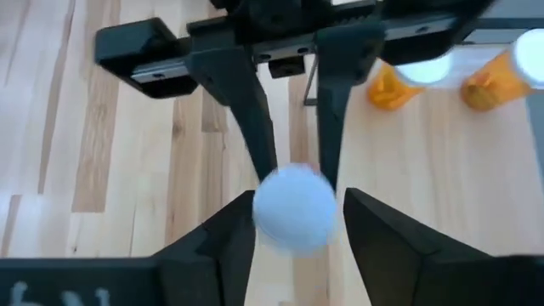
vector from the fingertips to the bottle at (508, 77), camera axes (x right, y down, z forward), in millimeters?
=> (174, -79, 107)
